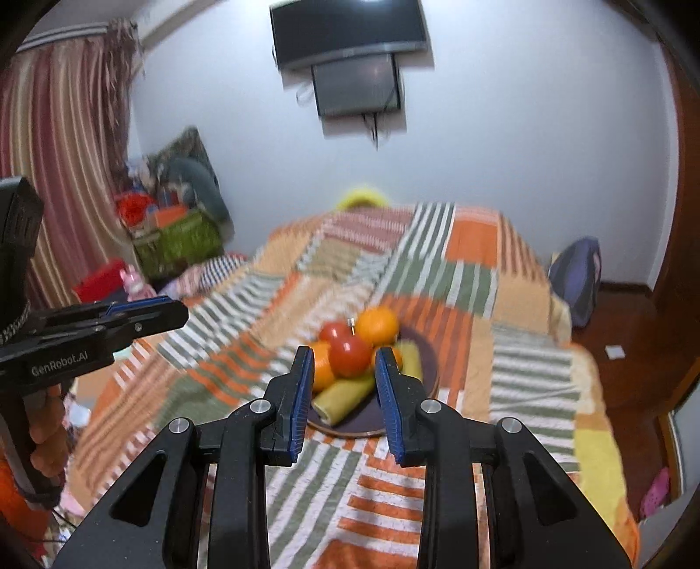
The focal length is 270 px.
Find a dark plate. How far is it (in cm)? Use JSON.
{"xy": [365, 421], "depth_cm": 26.8}
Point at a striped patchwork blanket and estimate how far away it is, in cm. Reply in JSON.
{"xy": [460, 277], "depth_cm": 45.5}
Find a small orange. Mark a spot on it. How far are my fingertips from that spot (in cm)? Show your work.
Where the fingertips would meet: pixel (344, 364), depth: about 12.9 cm
Small orange: pixel (377, 324), depth: about 35.2 cm
Ahead = object depth - fingertip depth = 35.2 - 12.9 = 22.3 cm
Right of the fingertips: about 4.6 cm
Down from the fingertips: about 0.9 cm
Distance = sqrt(ahead^2 + right^2 + down^2) = sqrt(22.3^2 + 4.6^2 + 0.9^2) = 22.8 cm
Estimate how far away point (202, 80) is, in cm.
111.0
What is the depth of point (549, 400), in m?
0.228
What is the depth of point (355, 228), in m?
0.627
